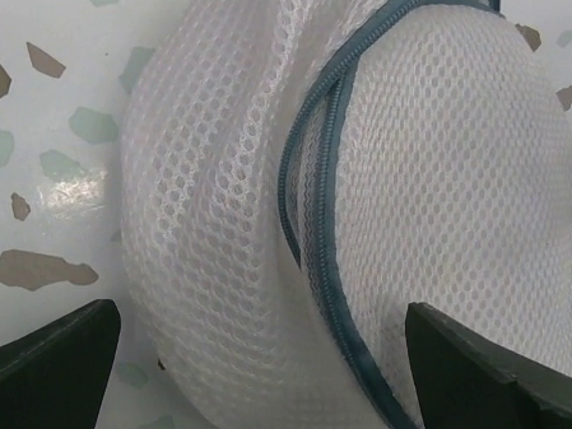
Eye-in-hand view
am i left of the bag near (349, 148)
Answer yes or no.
yes
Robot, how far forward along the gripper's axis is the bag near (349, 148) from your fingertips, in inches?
approximately 1 in
